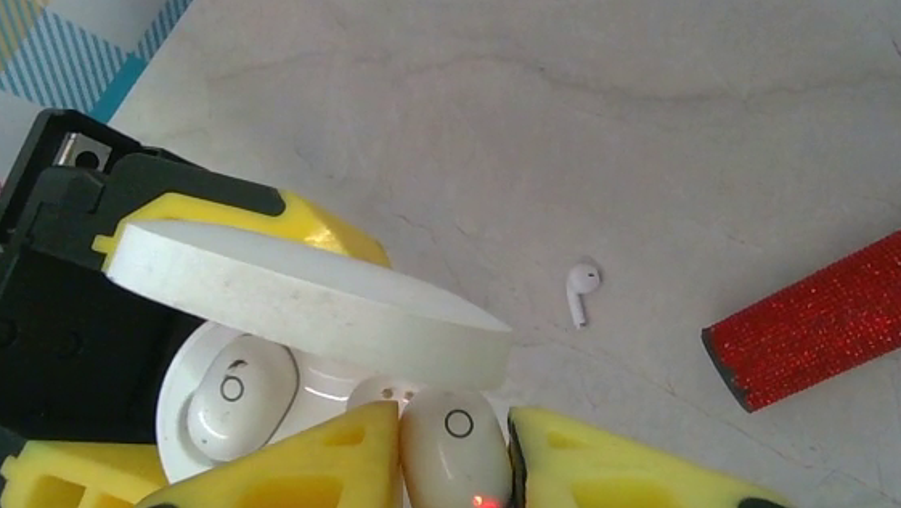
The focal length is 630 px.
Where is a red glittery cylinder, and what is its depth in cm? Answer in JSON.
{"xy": [848, 304], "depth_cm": 24.5}
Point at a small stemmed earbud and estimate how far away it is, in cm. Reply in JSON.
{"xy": [582, 290], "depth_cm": 32.9}
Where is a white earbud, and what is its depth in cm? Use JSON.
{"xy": [455, 458], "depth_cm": 8.1}
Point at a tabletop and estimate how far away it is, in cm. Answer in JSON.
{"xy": [615, 7], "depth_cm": 37.2}
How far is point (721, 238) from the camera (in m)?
0.31
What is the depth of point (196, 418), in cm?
10.4
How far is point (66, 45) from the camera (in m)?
0.59
